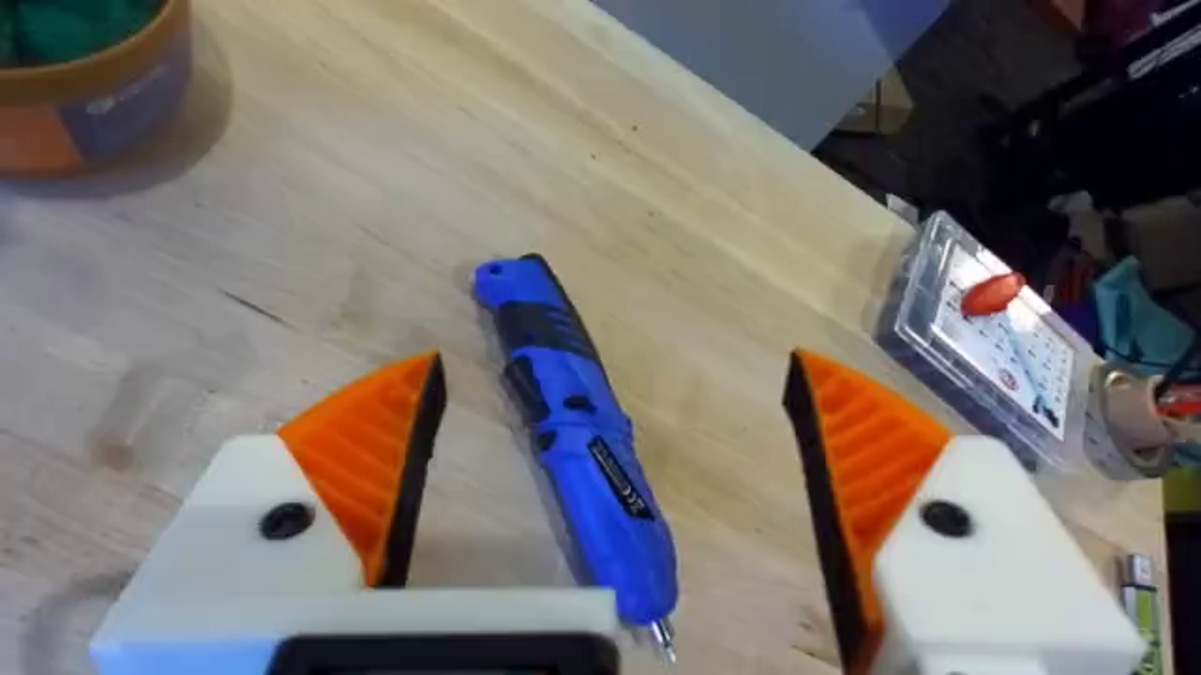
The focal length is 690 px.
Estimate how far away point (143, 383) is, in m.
0.309
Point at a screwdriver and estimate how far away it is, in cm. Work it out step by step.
Pixel: (571, 441)
Endpoints: (514, 260), (647, 628)
Size in the image = √((647 - 514)² + (628 - 260)²) = 391 px
Actual size ≈ 20.4 cm
Depth = focal length × actual size / size in the image = 690 × 20.4 / 391 = 36.0 cm
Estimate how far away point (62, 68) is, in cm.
24.6
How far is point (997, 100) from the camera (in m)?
2.404
